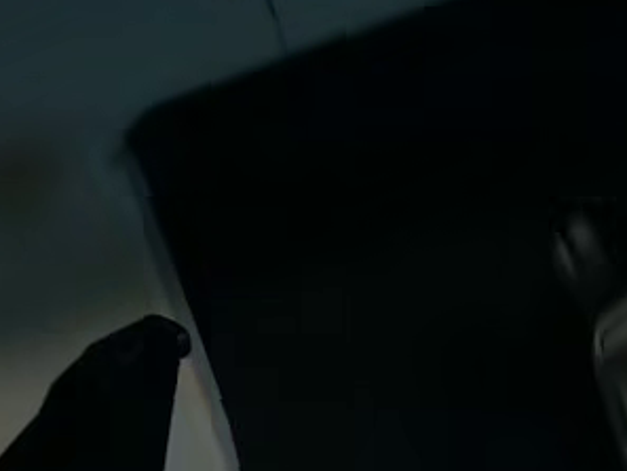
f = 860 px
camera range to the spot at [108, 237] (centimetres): 66
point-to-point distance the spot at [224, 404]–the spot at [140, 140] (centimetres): 21
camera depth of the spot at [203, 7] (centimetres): 64
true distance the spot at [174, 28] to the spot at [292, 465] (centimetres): 34
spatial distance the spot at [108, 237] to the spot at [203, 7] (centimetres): 19
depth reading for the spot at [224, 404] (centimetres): 65
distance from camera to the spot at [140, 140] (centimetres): 65
